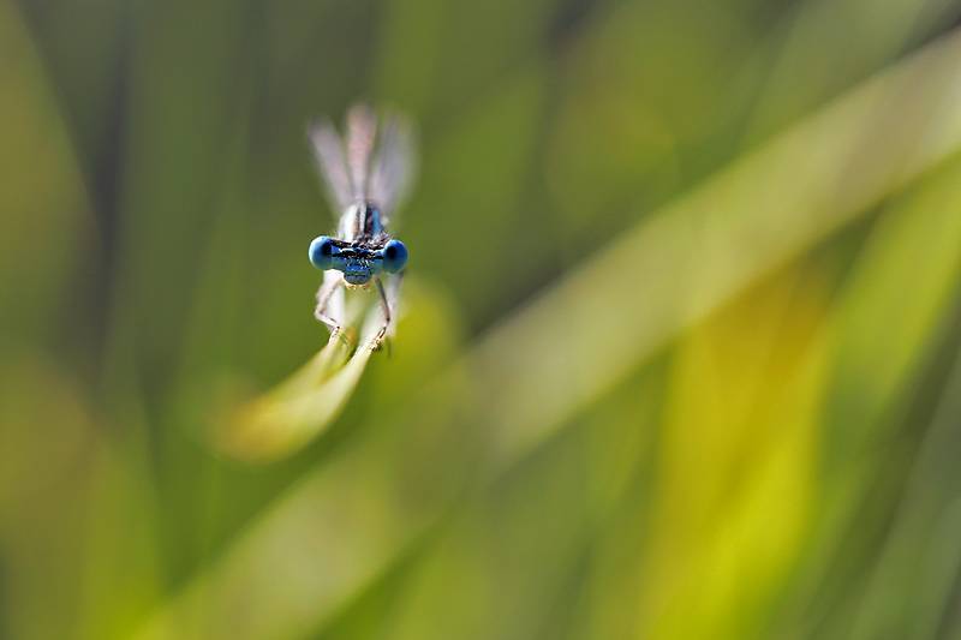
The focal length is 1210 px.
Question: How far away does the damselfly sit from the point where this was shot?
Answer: 5.4 cm

